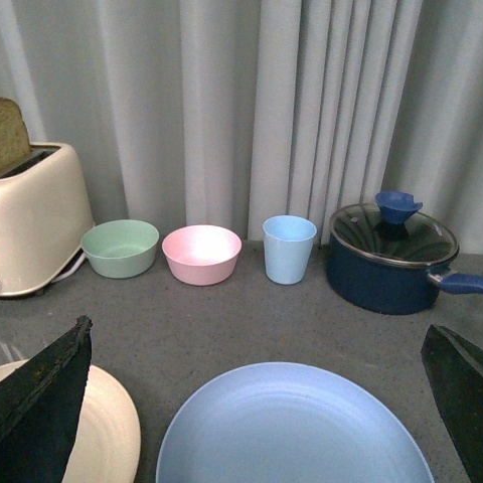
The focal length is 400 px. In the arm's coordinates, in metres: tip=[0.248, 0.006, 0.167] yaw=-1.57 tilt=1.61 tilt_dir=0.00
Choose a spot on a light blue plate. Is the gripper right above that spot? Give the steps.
Light blue plate: at (296, 428)
Where the gripper would land: below the image
Offset right in the image ≈ 0.056 m
Offset up in the image ≈ 0.179 m
Image right, in the arm's axes = (cos(yaw), sin(yaw)) = (cos(-1.57), sin(-1.57)) = (0.001, -1.000)
Image up, in the arm's axes = (-sin(yaw), cos(yaw)) = (1.000, 0.001)
Move = offset right × image right + offset up × image up = 0.056 × (0.001, -1.000) + 0.179 × (1.000, 0.001) = (0.179, -0.056) m
Target = tip + move = (0.248, 0.006) + (0.179, -0.056) = (0.427, -0.050) m
Length of the move = √(0.179² + (-0.056)²) = 0.188 m
Lined up (within 0.02 m)? 0.188 ≥ 0.02, so no
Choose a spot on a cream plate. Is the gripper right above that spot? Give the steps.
Cream plate: at (115, 428)
Where the gripper would land: below the image
Offset right in the image ≈ -0.113 m
Offset up in the image ≈ 0.167 m
Image right, in the arm's axes = (cos(yaw), sin(yaw)) = (cos(-1.57), sin(-1.57)) = (0.001, -1.000)
Image up, in the arm's axes = (-sin(yaw), cos(yaw)) = (1.000, 0.001)
Move = offset right × image right + offset up × image up = -0.113 × (0.001, -1.000) + 0.167 × (1.000, 0.001) = (0.167, 0.113) m
Target = tip + move = (0.248, 0.006) + (0.167, 0.113) = (0.415, 0.119) m
Length of the move = √(0.167² + 0.113²) = 0.202 m
Lined up (within 0.02 m)? 0.202 ≥ 0.02, so no
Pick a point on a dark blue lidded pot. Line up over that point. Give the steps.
Dark blue lidded pot: at (391, 266)
Where the gripper would land: below the image
Offset right in the image ≈ 0.197 m
Offset up in the image ≈ 0.347 m
Image right, in the arm's axes = (cos(yaw), sin(yaw)) = (cos(-1.57), sin(-1.57)) = (0.001, -1.000)
Image up, in the arm's axes = (-sin(yaw), cos(yaw)) = (1.000, 0.001)
Move = offset right × image right + offset up × image up = 0.197 × (0.001, -1.000) + 0.347 × (1.000, 0.001) = (0.347, -0.197) m
Target = tip + move = (0.248, 0.006) + (0.347, -0.197) = (0.595, -0.191) m
Length of the move = √(0.347² + (-0.197)²) = 0.399 m
Lined up already (within 0.02 m)? 0.399 ≥ 0.02, so no
